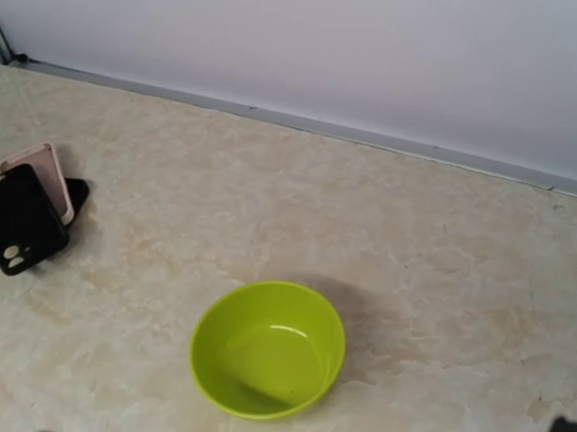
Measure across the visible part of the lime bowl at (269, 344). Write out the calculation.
Physical size ≈ 11.1 cm
Edge pixels: (191, 351), (344, 351)
Size in the image = 344 − 191 = 153 px
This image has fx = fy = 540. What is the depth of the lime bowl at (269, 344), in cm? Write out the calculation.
Depth = focal length × physical size ÷ size in the image = 540 × 11.1 ÷ 153 = 39.2 cm
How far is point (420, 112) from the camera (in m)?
0.587
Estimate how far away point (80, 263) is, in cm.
51.8
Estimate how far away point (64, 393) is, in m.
0.413
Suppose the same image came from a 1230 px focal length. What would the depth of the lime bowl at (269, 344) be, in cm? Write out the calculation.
Depth = focal length × physical size ÷ size in the image = 1230 × 11.1 ÷ 153 = 89.2 cm
